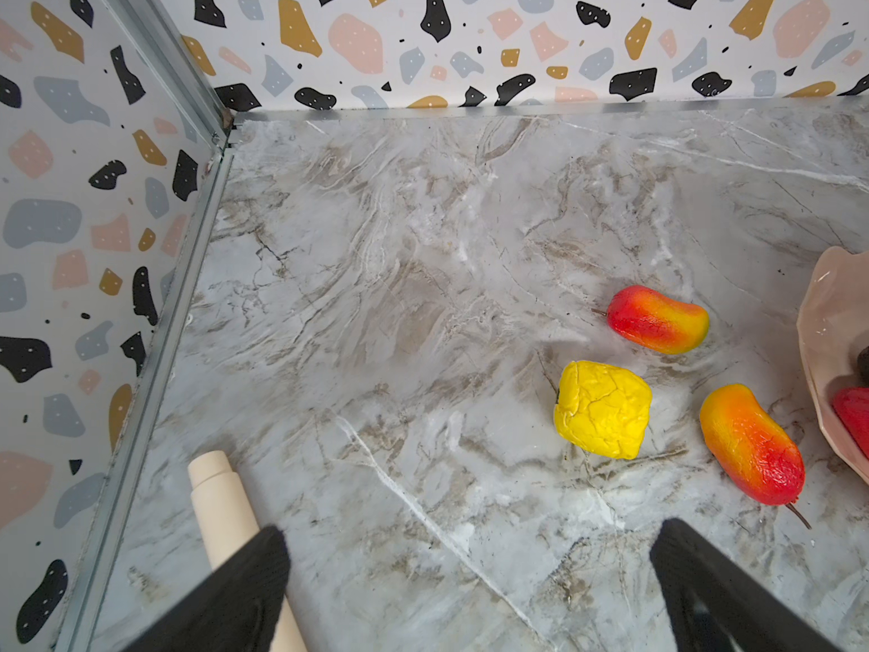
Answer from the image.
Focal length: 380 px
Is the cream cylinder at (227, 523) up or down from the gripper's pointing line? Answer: Down
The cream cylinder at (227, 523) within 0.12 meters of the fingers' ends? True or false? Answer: False
